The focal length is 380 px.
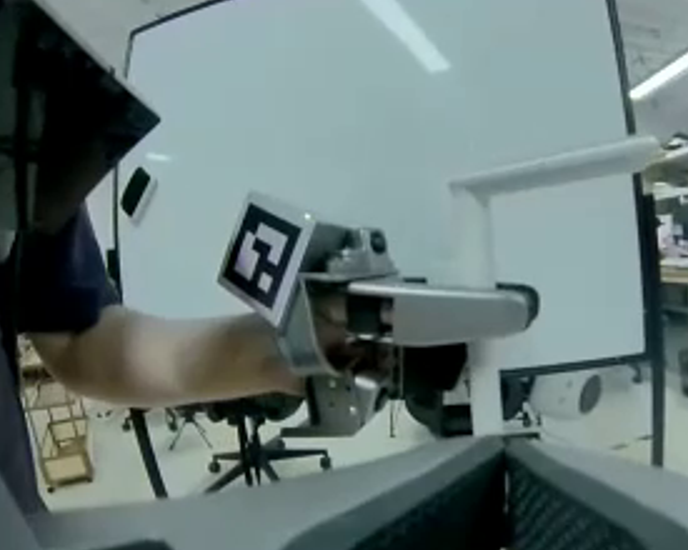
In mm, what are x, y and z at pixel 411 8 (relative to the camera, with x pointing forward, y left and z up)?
(669, -98, 540)

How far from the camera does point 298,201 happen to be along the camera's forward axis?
2.558 ft

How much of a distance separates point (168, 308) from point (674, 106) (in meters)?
4.79

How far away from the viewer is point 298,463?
6.851 ft

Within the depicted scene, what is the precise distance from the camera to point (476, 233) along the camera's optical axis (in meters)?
0.20

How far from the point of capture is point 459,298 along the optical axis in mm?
195

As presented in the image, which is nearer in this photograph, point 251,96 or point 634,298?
point 634,298

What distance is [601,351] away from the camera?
58.8 cm

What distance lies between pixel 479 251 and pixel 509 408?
137.0 cm

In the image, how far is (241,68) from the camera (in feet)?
2.69

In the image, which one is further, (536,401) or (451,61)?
(536,401)

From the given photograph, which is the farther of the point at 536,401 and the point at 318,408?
the point at 536,401

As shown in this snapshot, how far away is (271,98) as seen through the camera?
79.2 cm

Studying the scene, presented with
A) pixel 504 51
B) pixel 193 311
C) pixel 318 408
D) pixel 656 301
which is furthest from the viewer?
pixel 193 311

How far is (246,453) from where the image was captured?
1.93m

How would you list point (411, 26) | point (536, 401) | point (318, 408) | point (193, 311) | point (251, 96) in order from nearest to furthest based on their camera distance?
point (318, 408) < point (411, 26) < point (251, 96) < point (193, 311) < point (536, 401)

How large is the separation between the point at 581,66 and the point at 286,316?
704 millimetres

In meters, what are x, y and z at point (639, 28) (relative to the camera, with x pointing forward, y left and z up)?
(2.135, -2.324, 2.162)

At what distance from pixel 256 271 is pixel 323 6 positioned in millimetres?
757

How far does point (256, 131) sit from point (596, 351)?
820 millimetres

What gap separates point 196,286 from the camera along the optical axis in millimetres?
892

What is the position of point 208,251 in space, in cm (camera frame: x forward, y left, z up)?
(87.1, 29.5, 4.8)

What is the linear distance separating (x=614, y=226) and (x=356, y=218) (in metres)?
0.49
